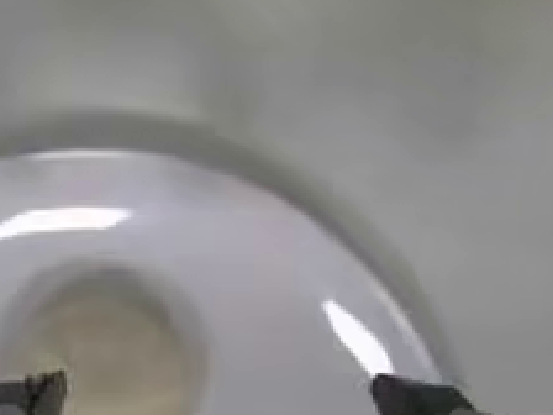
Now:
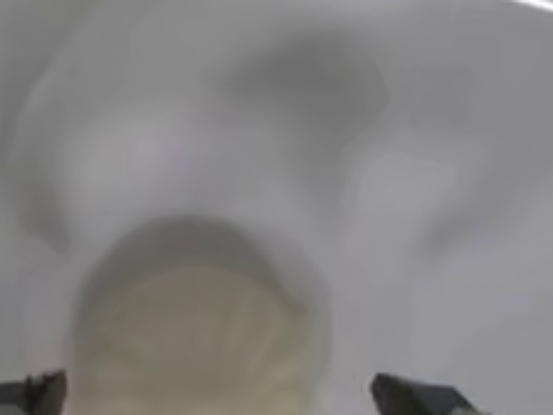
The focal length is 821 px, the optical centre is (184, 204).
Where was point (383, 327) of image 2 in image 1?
out of view
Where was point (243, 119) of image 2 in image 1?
out of view
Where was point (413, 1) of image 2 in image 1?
[81, 255]
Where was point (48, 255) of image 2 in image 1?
out of view
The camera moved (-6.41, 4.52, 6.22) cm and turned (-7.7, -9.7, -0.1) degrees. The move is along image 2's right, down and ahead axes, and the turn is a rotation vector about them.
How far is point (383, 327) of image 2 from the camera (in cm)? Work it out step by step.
Same point in image 1: out of view, so can't triangulate
Depth by eye ≈ 28.7 cm
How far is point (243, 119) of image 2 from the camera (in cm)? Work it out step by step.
Same point in image 1: out of view, so can't triangulate
Depth by eye ≈ 28.5 cm
